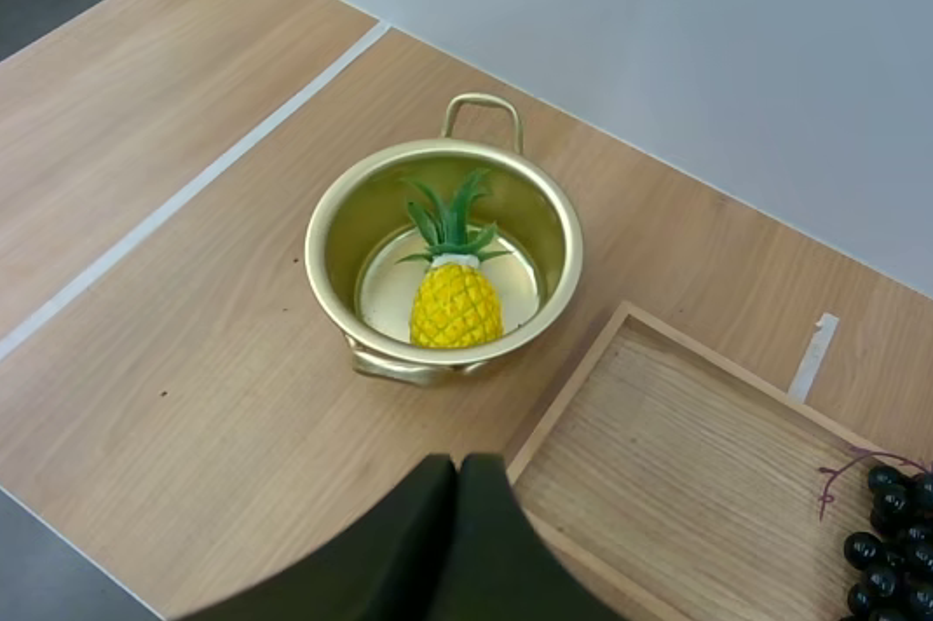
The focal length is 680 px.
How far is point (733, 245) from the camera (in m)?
0.51
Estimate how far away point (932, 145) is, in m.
0.41
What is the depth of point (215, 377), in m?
0.43
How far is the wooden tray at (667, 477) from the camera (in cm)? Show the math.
Actual size: about 20.1 cm
Opposite edges: (539, 422), (845, 606)
Size in pixels = sqrt((845 - 539)^2 + (606 - 422)^2) = 357 px
Distance from the camera = focal length * actual size / size in pixels = 680 * 20.1 / 357 = 38.3 cm
